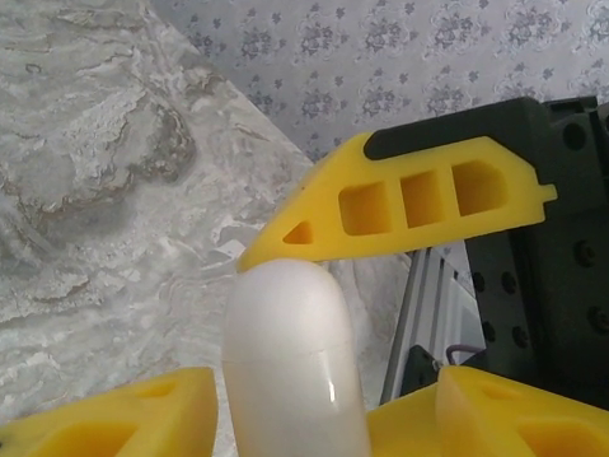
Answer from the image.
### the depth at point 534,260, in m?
0.134m.

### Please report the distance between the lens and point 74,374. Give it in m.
0.315m.

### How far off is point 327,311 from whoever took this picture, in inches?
3.7in.

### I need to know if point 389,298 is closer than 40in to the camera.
Yes.

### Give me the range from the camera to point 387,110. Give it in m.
0.666m.

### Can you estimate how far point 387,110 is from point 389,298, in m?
0.253m.

